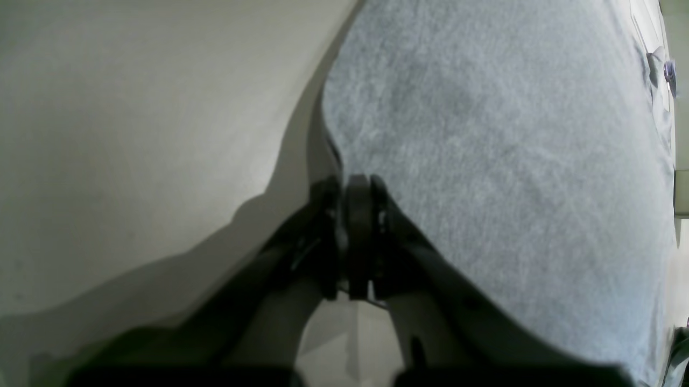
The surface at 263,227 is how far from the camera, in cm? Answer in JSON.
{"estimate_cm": 9.5}
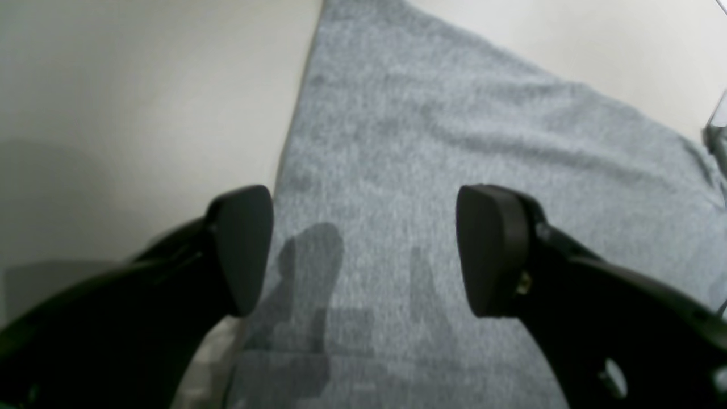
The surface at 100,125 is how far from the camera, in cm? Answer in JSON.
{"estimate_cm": 15.8}
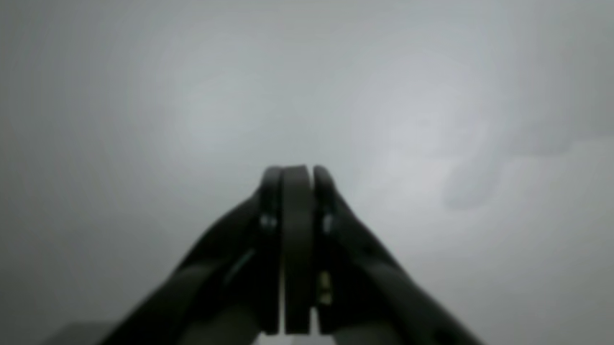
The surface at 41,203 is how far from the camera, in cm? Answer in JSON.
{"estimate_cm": 16.8}
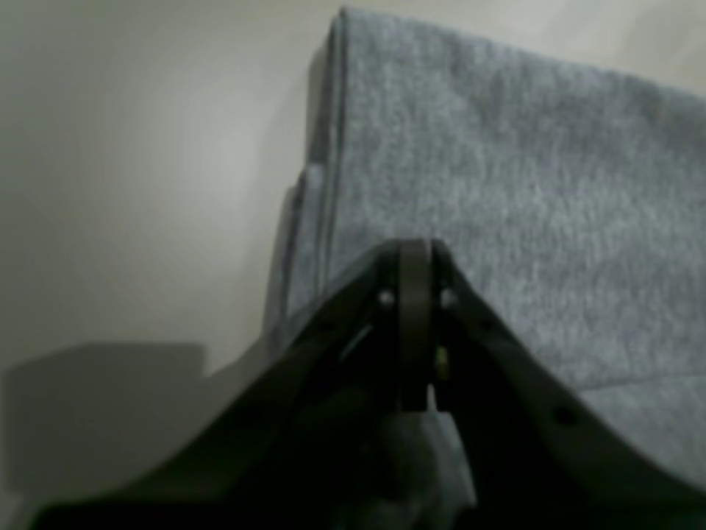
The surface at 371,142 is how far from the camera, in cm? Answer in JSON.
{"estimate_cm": 11.5}
